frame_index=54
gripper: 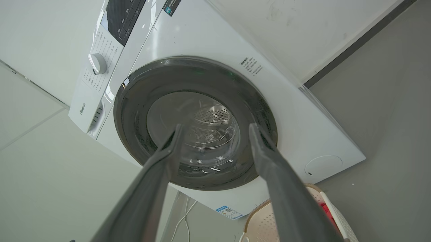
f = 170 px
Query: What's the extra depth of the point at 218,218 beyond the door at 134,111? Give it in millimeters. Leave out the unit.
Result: 469
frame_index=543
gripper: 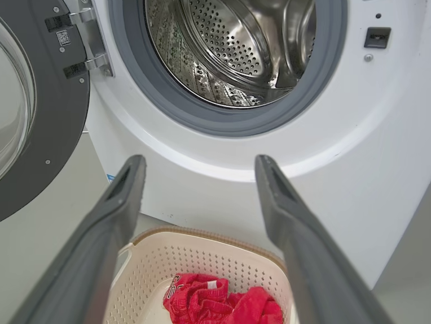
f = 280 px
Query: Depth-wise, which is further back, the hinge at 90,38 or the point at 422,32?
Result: hinge at 90,38
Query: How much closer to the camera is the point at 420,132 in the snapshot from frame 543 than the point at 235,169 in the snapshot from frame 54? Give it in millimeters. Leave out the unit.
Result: 231
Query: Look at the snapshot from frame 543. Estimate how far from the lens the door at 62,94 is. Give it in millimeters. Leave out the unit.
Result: 428
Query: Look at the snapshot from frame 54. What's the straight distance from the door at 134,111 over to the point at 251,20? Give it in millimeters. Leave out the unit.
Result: 729
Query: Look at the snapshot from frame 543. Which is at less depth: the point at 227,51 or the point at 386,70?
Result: point at 386,70
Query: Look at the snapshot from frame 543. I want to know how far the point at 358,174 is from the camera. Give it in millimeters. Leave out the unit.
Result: 400
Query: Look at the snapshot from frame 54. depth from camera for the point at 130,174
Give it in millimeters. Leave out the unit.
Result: 1264
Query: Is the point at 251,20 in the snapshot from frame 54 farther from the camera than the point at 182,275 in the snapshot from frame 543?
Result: Yes
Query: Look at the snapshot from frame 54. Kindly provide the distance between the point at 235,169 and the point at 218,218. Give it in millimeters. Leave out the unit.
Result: 566
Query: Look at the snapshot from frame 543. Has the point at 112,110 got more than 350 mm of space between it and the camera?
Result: Yes
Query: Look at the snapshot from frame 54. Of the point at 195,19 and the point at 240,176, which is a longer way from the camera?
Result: point at 240,176
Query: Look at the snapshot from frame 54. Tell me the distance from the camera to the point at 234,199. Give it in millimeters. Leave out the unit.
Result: 695
